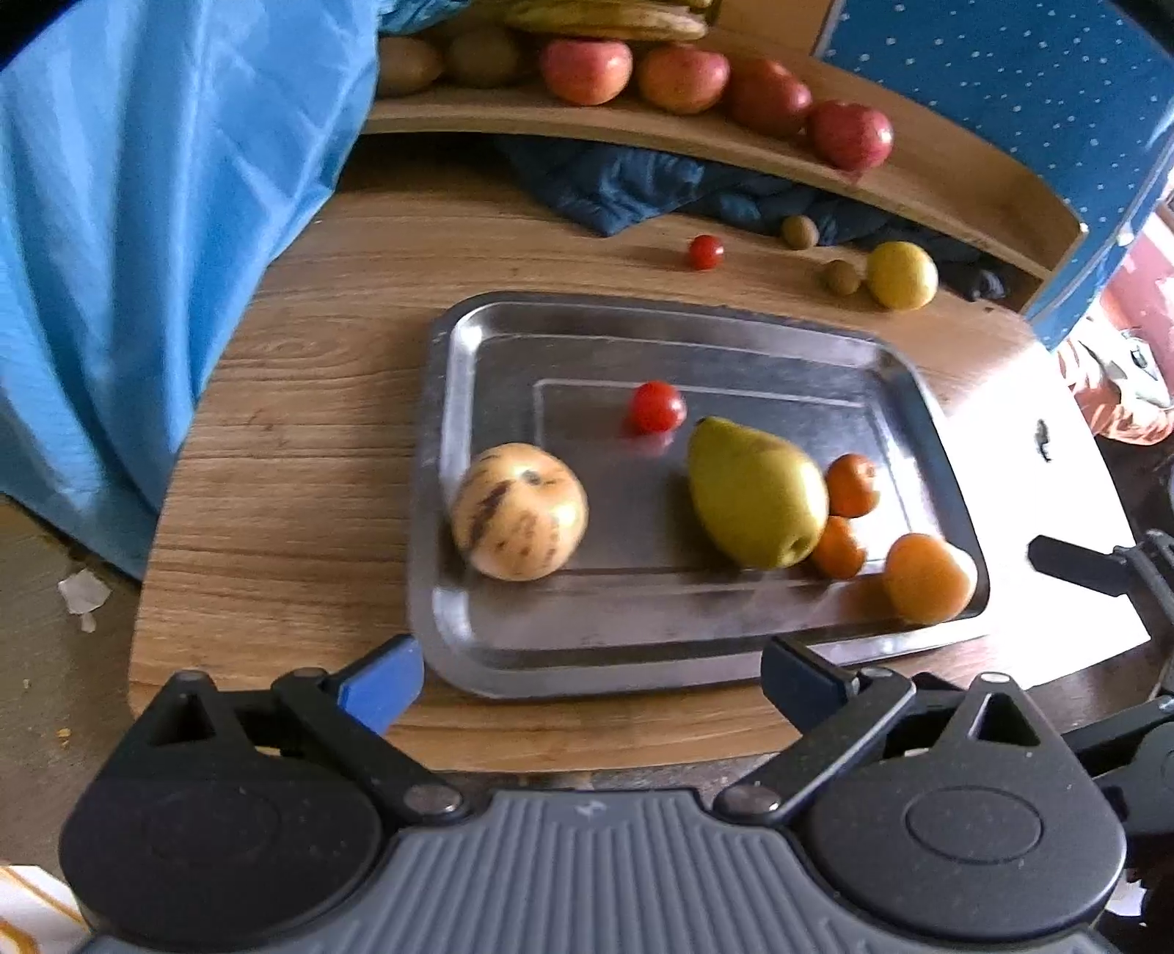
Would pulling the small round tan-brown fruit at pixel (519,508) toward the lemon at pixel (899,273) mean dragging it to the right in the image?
yes
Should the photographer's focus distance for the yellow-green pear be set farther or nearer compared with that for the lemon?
nearer
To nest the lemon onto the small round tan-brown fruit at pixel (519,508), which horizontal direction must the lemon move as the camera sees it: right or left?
left
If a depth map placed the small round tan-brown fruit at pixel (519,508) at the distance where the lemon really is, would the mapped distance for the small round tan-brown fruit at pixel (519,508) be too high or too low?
too high
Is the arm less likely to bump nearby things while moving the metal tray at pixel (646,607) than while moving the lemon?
no
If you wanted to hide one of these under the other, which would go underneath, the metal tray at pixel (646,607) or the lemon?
the lemon
